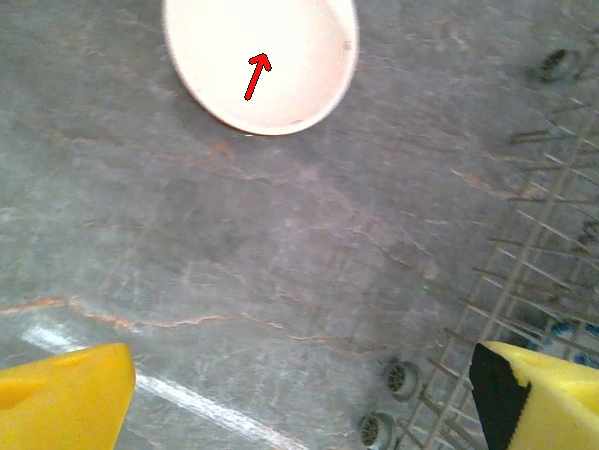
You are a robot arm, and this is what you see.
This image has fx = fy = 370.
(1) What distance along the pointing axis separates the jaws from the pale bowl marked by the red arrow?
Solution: 20.5 centimeters
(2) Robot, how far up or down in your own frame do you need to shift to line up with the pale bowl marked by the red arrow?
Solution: 6.7 centimeters up
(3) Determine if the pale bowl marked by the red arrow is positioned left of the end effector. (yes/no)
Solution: yes
